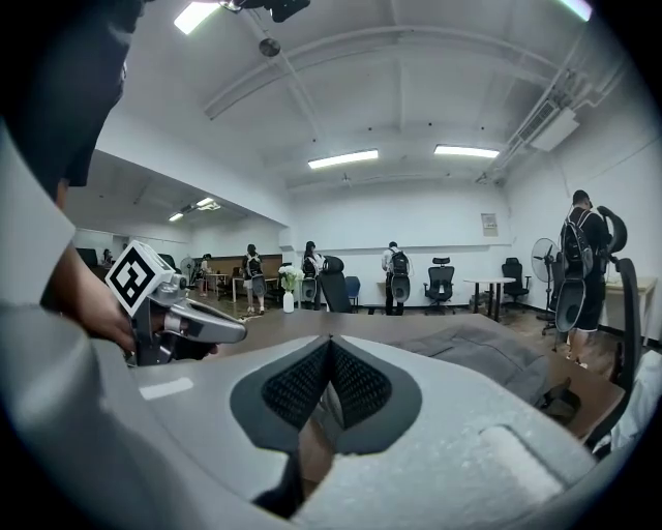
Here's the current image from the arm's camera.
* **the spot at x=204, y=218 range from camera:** 5.33 m
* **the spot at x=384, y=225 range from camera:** 3.43 m
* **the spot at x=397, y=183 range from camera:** 3.34 m
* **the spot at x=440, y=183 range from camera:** 3.02 m
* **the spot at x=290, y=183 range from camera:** 3.77 m
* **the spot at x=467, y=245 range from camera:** 2.86 m
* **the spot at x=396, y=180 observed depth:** 3.34 m
